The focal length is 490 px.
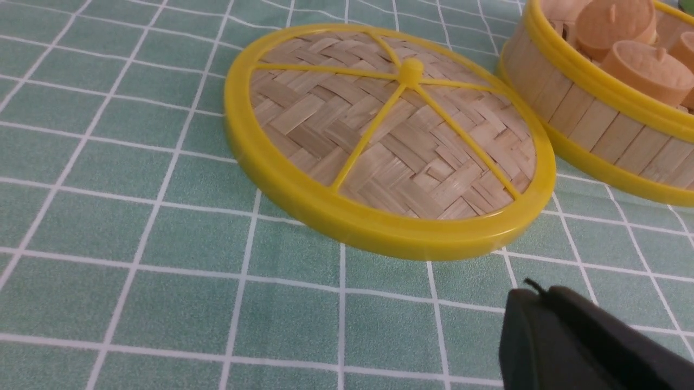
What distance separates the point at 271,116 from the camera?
11.01 inches

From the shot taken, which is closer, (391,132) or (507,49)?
(391,132)

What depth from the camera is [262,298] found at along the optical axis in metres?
0.220

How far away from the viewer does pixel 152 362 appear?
190 millimetres

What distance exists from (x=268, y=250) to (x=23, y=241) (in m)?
0.105

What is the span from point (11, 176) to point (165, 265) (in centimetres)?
8.9

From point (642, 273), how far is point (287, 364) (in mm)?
221

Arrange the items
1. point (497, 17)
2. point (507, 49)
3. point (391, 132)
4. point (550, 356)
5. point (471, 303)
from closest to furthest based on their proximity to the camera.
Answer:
point (550, 356) → point (471, 303) → point (391, 132) → point (507, 49) → point (497, 17)

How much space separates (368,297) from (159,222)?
10.7 cm

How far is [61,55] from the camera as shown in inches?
12.03

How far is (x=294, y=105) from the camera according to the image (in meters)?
0.286

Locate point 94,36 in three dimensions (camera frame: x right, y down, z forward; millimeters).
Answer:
(-169, -109, 326)

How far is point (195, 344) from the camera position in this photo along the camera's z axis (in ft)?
0.653

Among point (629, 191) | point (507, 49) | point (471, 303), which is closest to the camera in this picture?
point (471, 303)

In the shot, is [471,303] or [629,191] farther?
[629,191]

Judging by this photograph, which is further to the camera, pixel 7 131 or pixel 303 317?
pixel 7 131

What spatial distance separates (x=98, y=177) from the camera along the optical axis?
9.71 inches

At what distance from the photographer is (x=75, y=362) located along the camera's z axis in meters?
0.184

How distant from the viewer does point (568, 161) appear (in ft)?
1.161

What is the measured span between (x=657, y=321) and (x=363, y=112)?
0.200 m

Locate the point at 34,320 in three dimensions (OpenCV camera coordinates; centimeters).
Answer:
(-12.2, 4.6, 19.1)

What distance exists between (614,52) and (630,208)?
112 mm

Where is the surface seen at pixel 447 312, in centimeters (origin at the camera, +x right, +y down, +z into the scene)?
(4.8, 5.5, 23.9)
